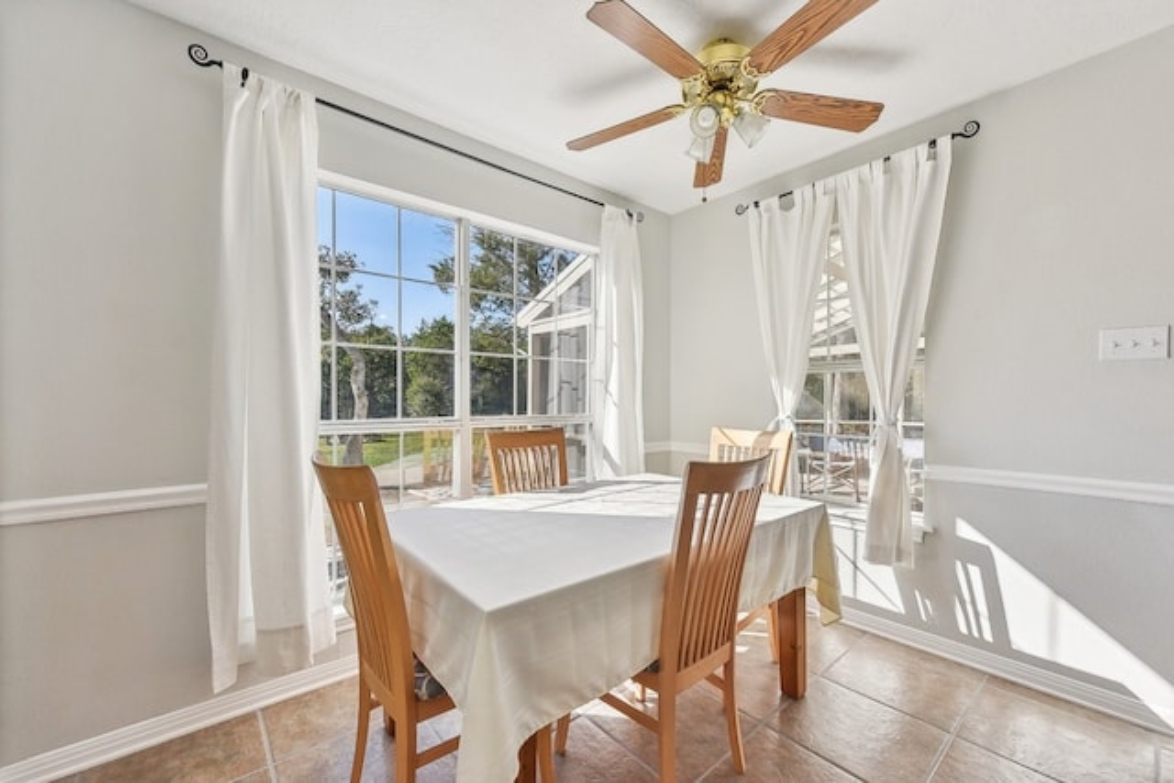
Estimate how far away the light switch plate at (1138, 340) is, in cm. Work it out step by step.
Endpoints: (1097, 344), (1170, 342)
True size ~ 27.5 cm
Apparent size = sqrt((1170 - 1097)**2 + (344 - 342)**2) = 73 px
Focal length ~ 480 px
Distance = focal length * true size / apparent size = 480 * 27.5 / 73 = 180.8 cm
